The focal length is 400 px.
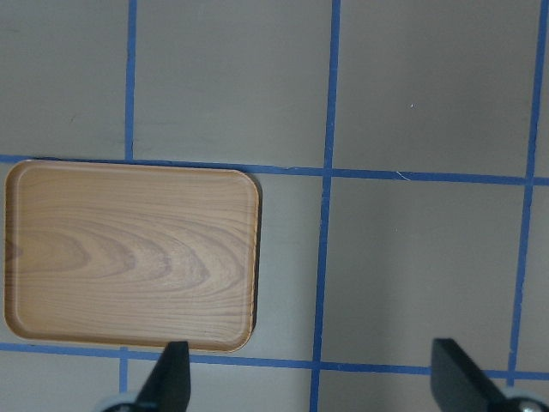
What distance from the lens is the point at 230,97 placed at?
484 mm

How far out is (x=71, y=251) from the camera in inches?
19.58

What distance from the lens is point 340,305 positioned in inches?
19.52

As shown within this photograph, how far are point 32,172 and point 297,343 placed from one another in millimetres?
393

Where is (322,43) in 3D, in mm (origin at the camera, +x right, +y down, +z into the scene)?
(55, -197, 478)

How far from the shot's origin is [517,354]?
49.5cm

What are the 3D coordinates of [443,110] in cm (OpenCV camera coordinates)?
(20.1, -11.7, 47.9)

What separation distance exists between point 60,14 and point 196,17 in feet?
0.548

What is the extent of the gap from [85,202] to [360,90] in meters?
0.365

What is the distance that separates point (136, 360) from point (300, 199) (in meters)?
0.291

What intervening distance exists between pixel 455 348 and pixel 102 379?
49.8 centimetres

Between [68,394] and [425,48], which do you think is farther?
[68,394]

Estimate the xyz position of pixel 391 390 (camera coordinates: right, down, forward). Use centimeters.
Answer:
(14.5, 23.0, 50.1)

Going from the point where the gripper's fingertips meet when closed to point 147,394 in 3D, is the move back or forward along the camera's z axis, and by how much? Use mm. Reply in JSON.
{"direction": "back", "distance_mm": 47}

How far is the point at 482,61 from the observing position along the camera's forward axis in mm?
475

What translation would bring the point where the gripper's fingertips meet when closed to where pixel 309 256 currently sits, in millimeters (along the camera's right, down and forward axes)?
(28, 3, 333)

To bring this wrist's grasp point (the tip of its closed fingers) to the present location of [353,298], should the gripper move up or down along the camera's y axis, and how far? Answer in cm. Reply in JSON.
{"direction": "down", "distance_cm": 5.5}

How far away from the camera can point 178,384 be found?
0.439 ft

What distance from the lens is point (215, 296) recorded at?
19.55 inches

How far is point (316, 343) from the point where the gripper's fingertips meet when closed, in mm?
359

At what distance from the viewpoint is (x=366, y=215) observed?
0.489 m

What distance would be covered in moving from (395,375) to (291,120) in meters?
0.344

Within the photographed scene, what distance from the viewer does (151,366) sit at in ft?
1.658
